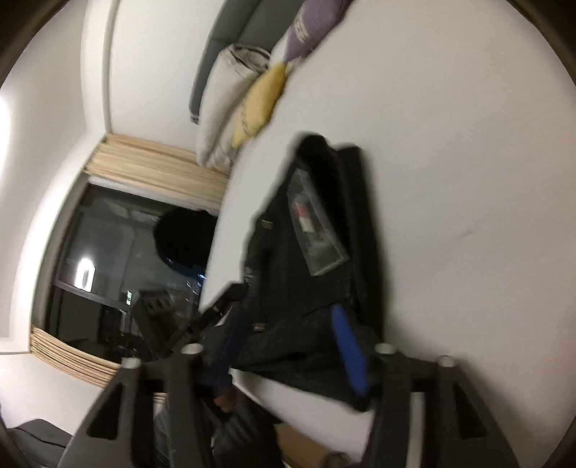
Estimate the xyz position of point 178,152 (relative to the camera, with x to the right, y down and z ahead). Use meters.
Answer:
(-1.424, -1.276, 2.420)

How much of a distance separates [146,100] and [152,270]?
2111 mm

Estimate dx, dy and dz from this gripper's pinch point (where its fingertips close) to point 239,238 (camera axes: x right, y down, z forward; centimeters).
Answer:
(-15.6, -7.4, 55.8)

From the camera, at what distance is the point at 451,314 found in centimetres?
10.5

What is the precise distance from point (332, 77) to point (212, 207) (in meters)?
2.322

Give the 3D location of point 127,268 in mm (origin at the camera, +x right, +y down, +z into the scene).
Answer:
(-2089, 232, 2323)

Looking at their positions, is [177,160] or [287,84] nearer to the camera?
[287,84]

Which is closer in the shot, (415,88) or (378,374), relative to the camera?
(378,374)

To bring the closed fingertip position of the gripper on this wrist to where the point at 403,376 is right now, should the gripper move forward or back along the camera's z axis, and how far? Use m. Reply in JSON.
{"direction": "back", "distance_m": 0.072}

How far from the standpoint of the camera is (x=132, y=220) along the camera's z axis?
2411mm

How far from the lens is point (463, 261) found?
106 millimetres

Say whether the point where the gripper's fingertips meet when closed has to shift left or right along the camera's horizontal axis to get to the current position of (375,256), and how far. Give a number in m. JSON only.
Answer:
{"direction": "right", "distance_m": 0.072}

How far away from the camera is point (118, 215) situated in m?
2.336

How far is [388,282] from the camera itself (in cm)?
16.0

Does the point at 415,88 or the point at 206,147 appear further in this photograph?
the point at 206,147

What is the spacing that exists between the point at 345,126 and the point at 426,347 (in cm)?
29.3

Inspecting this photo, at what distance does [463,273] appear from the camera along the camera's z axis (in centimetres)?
10.5

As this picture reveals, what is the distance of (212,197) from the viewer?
2.474m

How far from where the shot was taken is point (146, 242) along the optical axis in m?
2.470

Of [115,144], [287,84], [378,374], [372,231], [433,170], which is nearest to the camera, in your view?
[378,374]

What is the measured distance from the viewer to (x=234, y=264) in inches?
25.74

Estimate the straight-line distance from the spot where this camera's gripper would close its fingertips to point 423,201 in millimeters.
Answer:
127

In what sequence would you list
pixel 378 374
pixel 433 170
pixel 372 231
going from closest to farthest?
1. pixel 378 374
2. pixel 433 170
3. pixel 372 231

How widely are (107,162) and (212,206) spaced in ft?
5.555

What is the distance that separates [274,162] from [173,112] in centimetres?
225.8

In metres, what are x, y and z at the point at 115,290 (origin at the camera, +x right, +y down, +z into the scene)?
(-2.214, 0.511, 2.182)

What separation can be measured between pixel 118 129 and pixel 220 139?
79.40 inches
